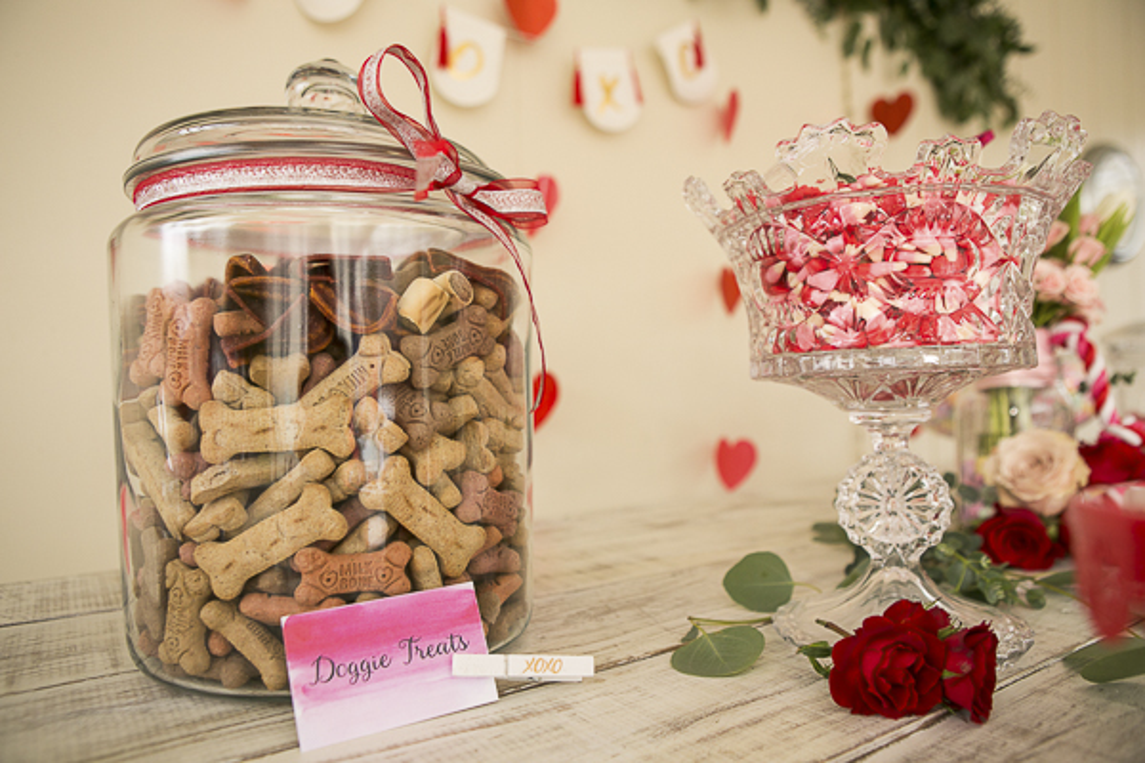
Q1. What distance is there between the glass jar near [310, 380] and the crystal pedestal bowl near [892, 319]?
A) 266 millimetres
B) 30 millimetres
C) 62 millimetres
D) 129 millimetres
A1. A

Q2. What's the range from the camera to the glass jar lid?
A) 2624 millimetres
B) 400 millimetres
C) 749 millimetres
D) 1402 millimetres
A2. B

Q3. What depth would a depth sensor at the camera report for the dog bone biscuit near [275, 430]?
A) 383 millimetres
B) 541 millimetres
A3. A

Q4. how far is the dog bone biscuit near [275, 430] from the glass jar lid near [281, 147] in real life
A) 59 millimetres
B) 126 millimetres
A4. B

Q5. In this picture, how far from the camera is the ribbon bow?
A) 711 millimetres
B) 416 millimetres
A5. B

